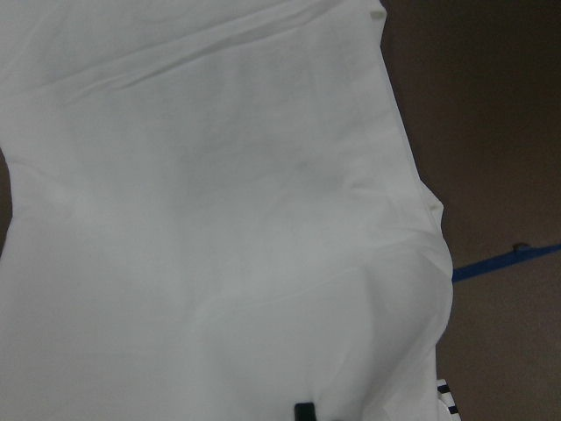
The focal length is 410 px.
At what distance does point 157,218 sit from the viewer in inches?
13.71

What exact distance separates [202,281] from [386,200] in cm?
16.3

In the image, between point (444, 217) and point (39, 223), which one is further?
point (39, 223)

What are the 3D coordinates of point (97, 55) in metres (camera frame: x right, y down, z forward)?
(-0.155, -0.130, 0.342)

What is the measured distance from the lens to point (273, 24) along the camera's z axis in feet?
1.024

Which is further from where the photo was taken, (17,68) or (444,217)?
(17,68)

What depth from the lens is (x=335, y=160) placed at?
317 millimetres

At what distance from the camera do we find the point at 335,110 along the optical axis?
312mm

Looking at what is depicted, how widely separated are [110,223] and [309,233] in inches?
6.81

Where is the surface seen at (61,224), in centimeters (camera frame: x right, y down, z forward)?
(-19.3, 1.3, 35.6)

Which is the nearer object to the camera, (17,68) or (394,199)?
(394,199)

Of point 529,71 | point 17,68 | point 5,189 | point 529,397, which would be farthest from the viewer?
point 5,189

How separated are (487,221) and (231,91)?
0.222 meters

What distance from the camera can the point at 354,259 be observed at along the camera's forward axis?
306mm

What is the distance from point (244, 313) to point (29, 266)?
0.664ft

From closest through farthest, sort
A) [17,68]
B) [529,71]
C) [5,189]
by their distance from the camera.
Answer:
[529,71] < [17,68] < [5,189]

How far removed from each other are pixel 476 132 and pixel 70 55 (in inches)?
13.26

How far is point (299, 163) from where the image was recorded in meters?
0.323

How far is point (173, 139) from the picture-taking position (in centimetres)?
34.0

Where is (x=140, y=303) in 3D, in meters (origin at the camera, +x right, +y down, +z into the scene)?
(-0.121, 0.080, 0.347)

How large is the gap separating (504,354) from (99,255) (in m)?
0.343

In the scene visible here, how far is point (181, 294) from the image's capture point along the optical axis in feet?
1.123

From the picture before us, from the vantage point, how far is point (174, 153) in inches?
13.44
